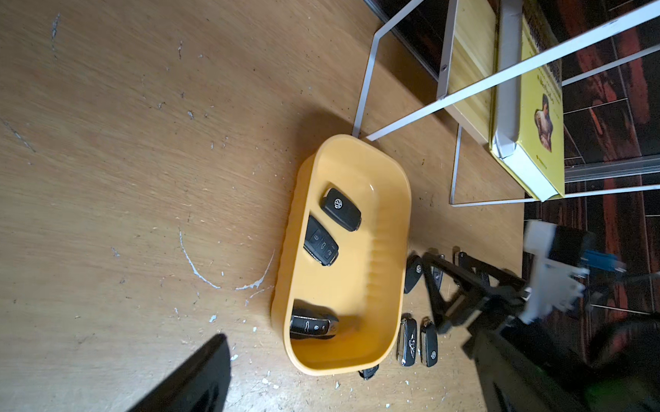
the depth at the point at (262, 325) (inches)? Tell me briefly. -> In camera coordinates, the point at (262, 325) has a depth of 12.0 in.
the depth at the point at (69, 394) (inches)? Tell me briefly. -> In camera coordinates, the point at (69, 394) has a depth of 8.6 in.
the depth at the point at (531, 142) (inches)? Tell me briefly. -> In camera coordinates, the point at (531, 142) has a depth of 11.6 in.
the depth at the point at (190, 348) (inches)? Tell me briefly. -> In camera coordinates, the point at (190, 348) has a depth of 10.4 in.
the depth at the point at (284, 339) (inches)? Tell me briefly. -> In camera coordinates, the point at (284, 339) has a depth of 9.7 in.
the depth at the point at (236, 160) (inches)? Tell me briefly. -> In camera coordinates, the point at (236, 160) has a depth of 11.8 in.
